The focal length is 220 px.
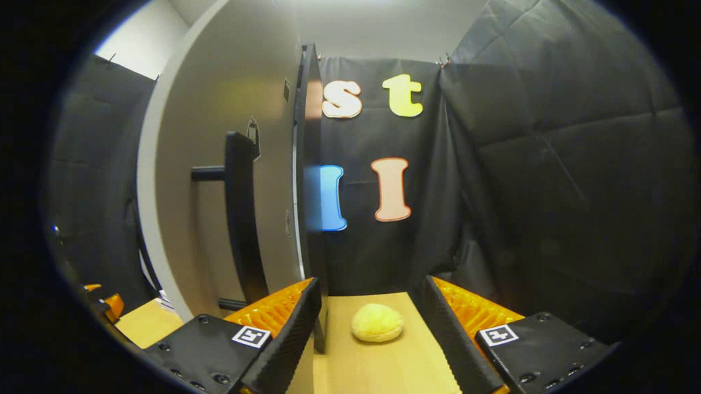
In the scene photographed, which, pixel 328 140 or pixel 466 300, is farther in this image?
pixel 328 140

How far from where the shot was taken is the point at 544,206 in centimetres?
39.4

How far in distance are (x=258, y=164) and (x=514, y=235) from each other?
732mm

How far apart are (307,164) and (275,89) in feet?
0.667

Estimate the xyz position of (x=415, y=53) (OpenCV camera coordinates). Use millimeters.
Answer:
(359, -956, 967)

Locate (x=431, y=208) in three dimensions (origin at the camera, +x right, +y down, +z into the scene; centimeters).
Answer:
(39.0, 6.4, 99.8)

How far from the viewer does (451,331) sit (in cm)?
7.7

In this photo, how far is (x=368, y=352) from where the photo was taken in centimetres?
47.5

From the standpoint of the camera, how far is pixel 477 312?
0.082 meters

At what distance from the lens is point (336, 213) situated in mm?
910

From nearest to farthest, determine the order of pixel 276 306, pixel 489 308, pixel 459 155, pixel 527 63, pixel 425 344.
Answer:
pixel 489 308 < pixel 276 306 < pixel 527 63 < pixel 425 344 < pixel 459 155

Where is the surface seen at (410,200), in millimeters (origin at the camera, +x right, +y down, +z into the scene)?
(282, 21, 997)

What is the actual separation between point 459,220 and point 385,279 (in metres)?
0.504

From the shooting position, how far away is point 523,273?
1.589 ft

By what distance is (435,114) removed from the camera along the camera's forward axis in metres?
0.981

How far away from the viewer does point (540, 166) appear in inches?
15.37

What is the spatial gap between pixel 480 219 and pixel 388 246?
1.482 feet

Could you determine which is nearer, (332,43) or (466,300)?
(466,300)

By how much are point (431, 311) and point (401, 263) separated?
0.977 metres

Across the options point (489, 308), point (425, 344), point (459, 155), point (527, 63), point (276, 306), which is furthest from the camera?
point (459, 155)

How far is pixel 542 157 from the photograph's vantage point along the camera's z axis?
37.4 cm

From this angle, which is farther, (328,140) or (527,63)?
(328,140)

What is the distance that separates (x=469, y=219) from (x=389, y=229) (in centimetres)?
38.8
